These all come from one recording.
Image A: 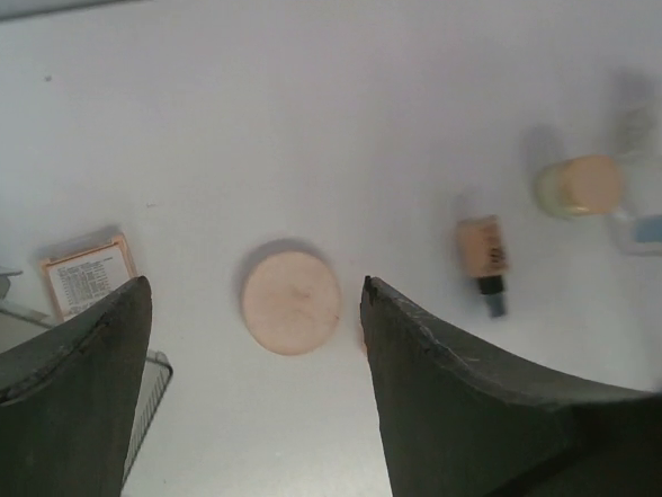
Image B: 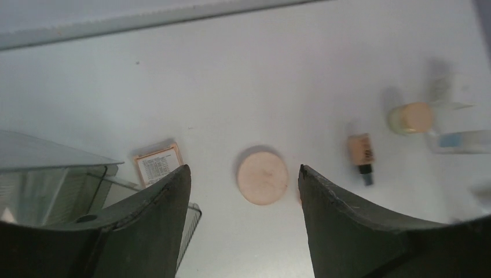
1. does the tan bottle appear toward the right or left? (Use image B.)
right
